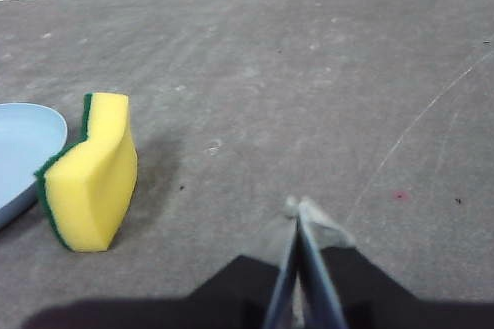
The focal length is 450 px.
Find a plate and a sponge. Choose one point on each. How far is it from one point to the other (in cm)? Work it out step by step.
Plate: at (14, 136), depth ≈ 41.7 cm
Sponge: at (87, 181), depth ≈ 26.2 cm
Offset across the image ≈ 14.1 cm
Depth offset = 41.7 − 26.2 = 15.5 cm
Total distance = √(offset across the image² + depth offset²) = √(14.1² + 15.5²) = 21.0 cm
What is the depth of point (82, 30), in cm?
67.4
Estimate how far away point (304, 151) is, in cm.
36.2
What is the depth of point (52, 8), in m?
0.796
